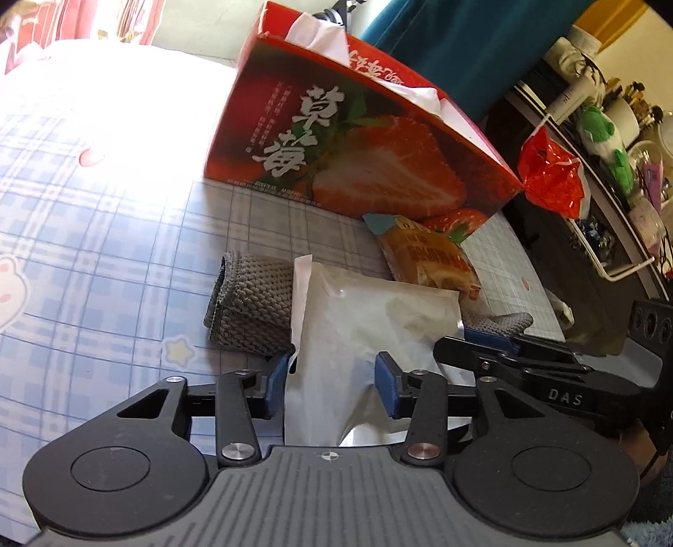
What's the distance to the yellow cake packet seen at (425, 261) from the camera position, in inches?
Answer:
~10.0 inches
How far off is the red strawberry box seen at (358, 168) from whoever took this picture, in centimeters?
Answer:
~25.2 centimeters
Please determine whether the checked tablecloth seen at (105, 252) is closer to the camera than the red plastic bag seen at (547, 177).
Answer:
yes
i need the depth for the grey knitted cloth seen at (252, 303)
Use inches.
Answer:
~6.3 inches
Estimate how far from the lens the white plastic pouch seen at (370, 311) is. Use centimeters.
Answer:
~17.4 centimeters
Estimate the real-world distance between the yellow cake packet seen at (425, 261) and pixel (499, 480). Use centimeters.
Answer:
~22.1 centimeters
